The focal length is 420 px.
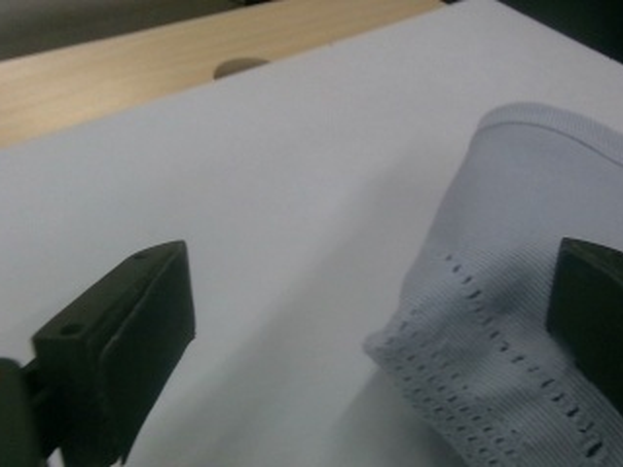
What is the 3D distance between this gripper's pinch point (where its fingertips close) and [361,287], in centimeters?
4.9

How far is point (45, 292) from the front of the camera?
0.142 m

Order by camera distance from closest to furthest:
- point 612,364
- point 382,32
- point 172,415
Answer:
point 612,364
point 172,415
point 382,32

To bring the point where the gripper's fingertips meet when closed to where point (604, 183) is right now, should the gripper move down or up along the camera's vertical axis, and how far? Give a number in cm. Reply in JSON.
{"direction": "up", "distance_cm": 2.2}

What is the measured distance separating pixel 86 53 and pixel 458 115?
233 millimetres

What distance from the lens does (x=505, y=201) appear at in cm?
11.6

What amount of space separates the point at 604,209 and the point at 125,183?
171 millimetres

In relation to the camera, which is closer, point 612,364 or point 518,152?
point 612,364

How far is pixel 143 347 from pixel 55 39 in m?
1.684

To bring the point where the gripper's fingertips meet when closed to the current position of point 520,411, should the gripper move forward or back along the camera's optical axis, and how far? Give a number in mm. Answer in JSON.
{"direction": "back", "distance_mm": 22}

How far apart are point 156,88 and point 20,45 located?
1.449 m

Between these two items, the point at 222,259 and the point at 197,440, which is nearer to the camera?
the point at 197,440

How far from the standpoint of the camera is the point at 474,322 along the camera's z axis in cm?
9.8

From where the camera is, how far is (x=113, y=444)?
0.064m

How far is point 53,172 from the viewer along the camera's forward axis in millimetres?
176

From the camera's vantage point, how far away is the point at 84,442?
0.063 metres

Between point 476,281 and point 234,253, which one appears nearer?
point 476,281

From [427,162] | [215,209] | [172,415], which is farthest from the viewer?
[427,162]

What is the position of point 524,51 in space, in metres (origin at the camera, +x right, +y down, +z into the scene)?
(0.164, -0.140, 0.316)

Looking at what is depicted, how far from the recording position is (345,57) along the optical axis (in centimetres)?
27.2

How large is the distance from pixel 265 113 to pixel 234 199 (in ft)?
0.209

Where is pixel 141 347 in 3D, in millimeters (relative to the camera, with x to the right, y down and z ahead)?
(-29, 19, 73)

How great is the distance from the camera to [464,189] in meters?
0.125

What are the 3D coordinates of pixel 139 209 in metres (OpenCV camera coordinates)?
(-0.068, -0.010, 0.170)

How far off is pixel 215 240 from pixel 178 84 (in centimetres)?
14.2

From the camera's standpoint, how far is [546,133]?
0.137m

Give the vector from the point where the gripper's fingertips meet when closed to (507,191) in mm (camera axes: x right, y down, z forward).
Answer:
(42, -19, 6)
